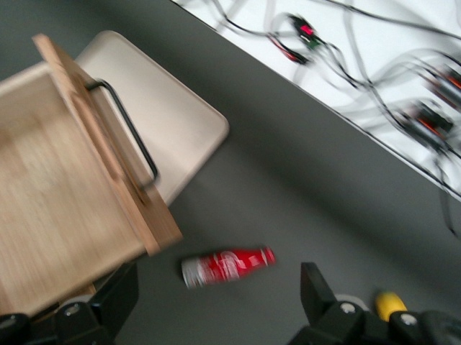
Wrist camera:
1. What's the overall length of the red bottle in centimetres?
20.2 cm
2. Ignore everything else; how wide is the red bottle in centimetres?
6.2 cm
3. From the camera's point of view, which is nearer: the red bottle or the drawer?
the drawer
